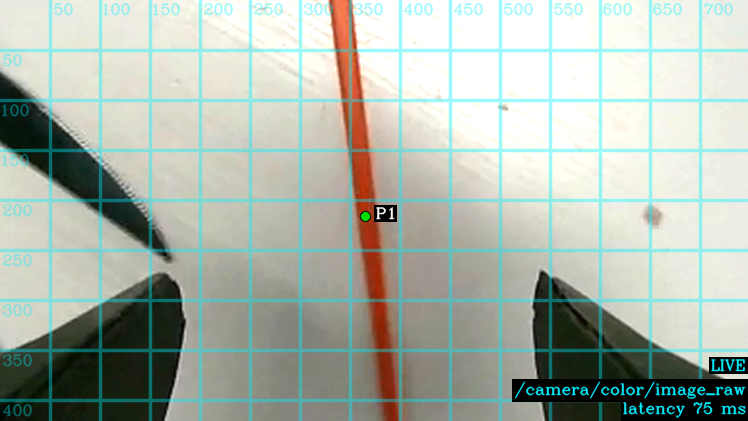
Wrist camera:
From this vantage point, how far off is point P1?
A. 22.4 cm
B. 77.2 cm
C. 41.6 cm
A
